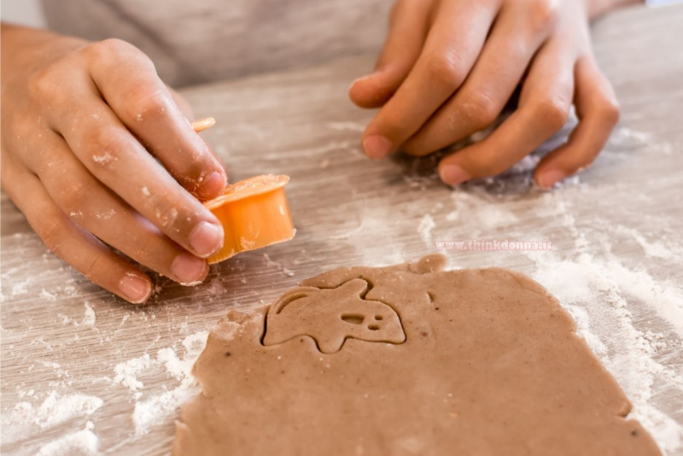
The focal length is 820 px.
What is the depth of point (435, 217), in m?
0.391
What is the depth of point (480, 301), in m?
0.331
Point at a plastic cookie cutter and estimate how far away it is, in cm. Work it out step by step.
Position in the image: (250, 212)
Edge pixels: (209, 118), (264, 246)
Size in pixels = √((264 - 209)² + (246 - 118)²) = 139 px
Physical size ≈ 5.7 cm
Depth = focal length · physical size / size in pixels = 820 · 5.7 / 139 = 33.6 cm
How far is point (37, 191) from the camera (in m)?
0.360
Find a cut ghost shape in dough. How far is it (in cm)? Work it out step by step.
Position in the image: (333, 318)
Edge pixels: (266, 318), (399, 319)
Size in pixels = √((399 - 266)² + (319 - 318)²) = 133 px
Physical size ≈ 5.3 cm
Depth = focal length · physical size / size in pixels = 820 · 5.3 / 133 = 32.7 cm
